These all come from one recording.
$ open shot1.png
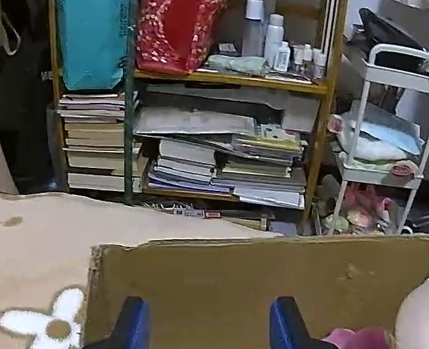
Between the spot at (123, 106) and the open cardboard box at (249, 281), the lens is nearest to the open cardboard box at (249, 281).
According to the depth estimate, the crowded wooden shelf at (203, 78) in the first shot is 944 mm from the camera.
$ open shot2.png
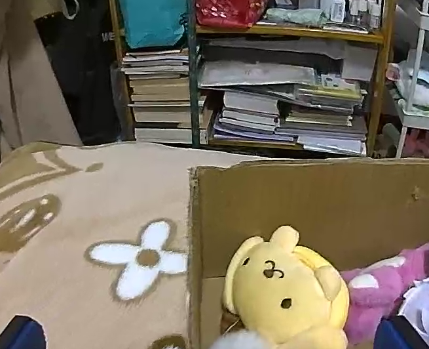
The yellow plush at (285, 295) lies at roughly 226 mm from the camera.
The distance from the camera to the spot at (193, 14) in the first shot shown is 877 mm.
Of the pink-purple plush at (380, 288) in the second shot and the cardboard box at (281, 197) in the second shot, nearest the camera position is the pink-purple plush.
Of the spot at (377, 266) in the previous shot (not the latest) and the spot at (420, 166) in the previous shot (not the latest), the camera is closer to the spot at (377, 266) in the previous shot (not the latest).
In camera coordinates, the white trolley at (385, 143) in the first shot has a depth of 851 mm.
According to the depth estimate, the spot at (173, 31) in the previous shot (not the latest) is 897 mm from the camera.
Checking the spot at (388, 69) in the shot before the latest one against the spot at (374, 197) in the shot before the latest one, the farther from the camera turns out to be the spot at (374, 197) in the shot before the latest one.
